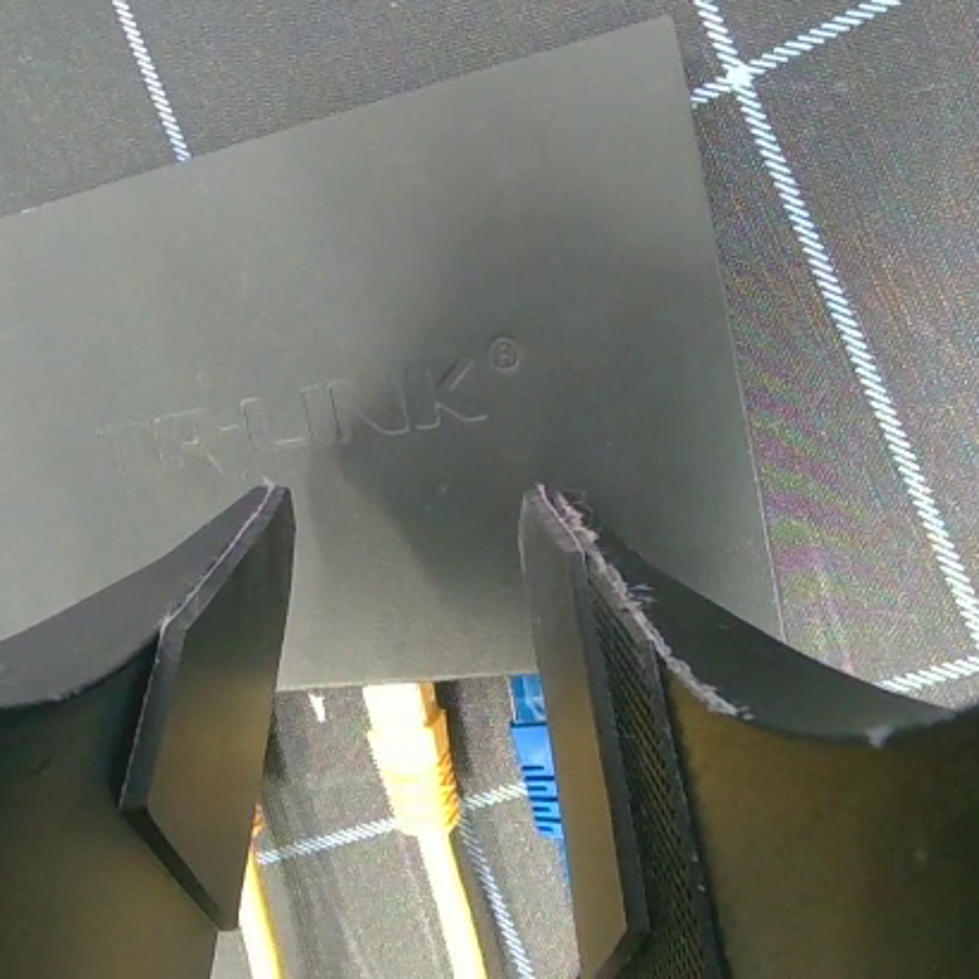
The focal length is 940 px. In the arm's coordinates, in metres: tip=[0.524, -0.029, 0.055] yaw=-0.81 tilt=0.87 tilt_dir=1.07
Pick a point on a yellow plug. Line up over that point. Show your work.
Yellow plug: pixel (421, 750)
Going straight down, the gripper lands at: (427, 508)
Offset right in the picture ≈ -0.004 m
Offset up in the picture ≈ -0.048 m
Picture right, in the arm's axes = (cos(yaw), sin(yaw)) = (cos(-0.81), sin(-0.81)) = (0.689, -0.724)
Picture up, in the arm's axes = (-sin(yaw), cos(yaw)) = (0.724, 0.689)
Move = offset right × picture right + offset up × picture up = -0.004 × (0.689, -0.724) + (-0.048) × (0.724, 0.689) = (-0.038, -0.030) m
Target = tip + move = (0.524, -0.029) + (-0.038, -0.030) = (0.486, -0.059) m
Length of the move = √((-0.038)² + (-0.030)²) = 0.048 m
Lined up before the move (within 0.02 m)? 0.048 ≥ 0.02, so no
